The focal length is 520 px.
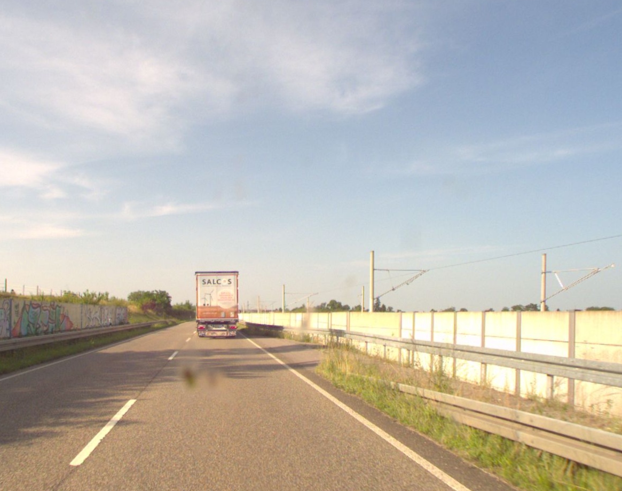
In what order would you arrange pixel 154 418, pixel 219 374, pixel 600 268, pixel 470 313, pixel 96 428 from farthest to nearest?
pixel 600 268, pixel 470 313, pixel 219 374, pixel 154 418, pixel 96 428

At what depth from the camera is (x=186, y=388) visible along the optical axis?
31.9 ft

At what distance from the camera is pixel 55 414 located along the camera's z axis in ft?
23.1

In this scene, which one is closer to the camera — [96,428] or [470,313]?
[96,428]

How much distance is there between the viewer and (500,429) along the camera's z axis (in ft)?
18.6

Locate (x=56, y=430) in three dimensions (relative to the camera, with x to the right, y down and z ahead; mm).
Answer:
(-3294, 2352, 6019)

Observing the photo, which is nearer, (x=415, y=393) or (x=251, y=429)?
(x=251, y=429)

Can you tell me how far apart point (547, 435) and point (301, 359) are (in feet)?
36.9

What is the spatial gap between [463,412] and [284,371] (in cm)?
701

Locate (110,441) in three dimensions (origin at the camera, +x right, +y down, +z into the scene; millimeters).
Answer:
(-2348, 2263, 5553)

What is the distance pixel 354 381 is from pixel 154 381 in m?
4.18

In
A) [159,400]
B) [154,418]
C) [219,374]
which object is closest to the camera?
[154,418]

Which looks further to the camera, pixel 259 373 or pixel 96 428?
pixel 259 373

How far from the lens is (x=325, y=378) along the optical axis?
38.1 feet

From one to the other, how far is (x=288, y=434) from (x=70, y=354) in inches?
564

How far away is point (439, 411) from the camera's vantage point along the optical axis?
7.00m

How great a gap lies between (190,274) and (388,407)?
76.9 feet

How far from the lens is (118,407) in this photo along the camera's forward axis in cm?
752

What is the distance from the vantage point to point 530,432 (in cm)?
523

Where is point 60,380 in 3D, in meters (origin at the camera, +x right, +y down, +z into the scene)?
(-5.64, 2.97, 10.58)

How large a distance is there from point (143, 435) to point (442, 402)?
12.8ft

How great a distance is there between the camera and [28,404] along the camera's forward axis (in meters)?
7.66

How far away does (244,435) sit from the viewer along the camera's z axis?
606 centimetres
